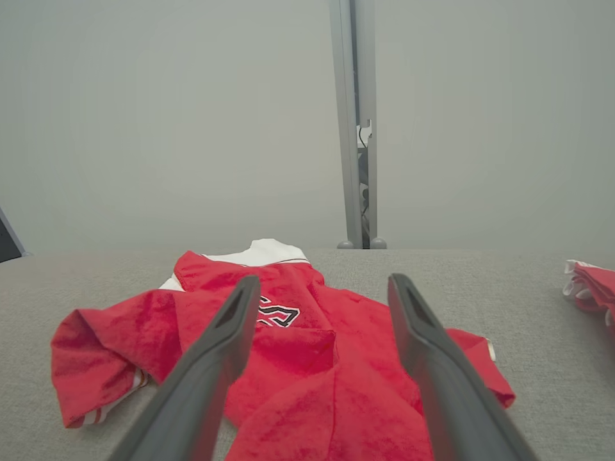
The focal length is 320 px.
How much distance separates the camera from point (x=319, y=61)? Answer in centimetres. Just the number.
59.2
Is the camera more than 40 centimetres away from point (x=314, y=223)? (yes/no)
Yes.
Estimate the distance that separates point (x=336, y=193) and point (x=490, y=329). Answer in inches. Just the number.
18.7
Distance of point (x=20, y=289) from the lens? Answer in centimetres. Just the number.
43.7
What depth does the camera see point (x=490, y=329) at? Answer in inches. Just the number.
10.2
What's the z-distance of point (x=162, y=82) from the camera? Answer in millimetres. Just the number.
658
